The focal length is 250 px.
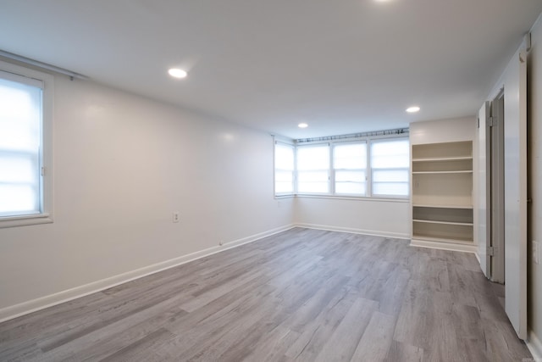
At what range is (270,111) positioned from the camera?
13.0 feet

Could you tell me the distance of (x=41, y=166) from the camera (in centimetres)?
243

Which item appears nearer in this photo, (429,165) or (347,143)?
(429,165)

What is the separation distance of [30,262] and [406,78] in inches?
164

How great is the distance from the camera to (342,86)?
2900 mm

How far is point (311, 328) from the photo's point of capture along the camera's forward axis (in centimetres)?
209

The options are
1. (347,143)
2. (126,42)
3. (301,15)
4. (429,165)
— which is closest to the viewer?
(301,15)

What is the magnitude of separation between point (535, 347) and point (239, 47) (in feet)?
10.1

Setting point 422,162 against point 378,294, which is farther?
point 422,162

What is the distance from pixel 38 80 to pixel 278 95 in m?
2.45

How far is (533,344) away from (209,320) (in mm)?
2426

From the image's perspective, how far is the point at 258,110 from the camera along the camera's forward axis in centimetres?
390

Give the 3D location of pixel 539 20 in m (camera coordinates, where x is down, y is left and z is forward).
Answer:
(-1.09, -1.83, 1.71)

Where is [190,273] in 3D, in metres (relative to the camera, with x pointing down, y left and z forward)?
(1.22, 1.06, 3.31)

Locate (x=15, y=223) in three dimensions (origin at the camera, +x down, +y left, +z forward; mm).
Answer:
(382, 2305, 2266)

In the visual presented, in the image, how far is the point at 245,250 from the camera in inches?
173

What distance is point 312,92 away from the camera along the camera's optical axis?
3119 millimetres

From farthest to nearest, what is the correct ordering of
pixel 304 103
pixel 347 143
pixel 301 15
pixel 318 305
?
pixel 347 143
pixel 304 103
pixel 318 305
pixel 301 15

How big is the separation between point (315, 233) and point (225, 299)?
3459 millimetres

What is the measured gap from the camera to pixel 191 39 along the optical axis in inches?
77.2

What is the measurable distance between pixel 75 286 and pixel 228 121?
10.4 ft

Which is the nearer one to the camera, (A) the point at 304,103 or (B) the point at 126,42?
(B) the point at 126,42

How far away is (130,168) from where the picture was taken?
3117mm
